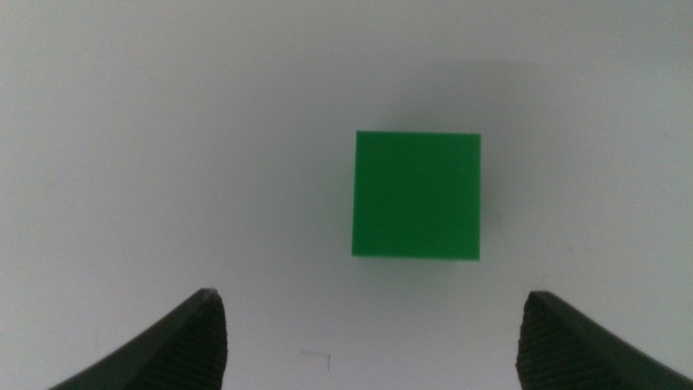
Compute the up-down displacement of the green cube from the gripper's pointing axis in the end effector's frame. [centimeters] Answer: up: 0.6
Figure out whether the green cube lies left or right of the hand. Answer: right
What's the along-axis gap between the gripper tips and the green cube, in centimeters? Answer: 7.5
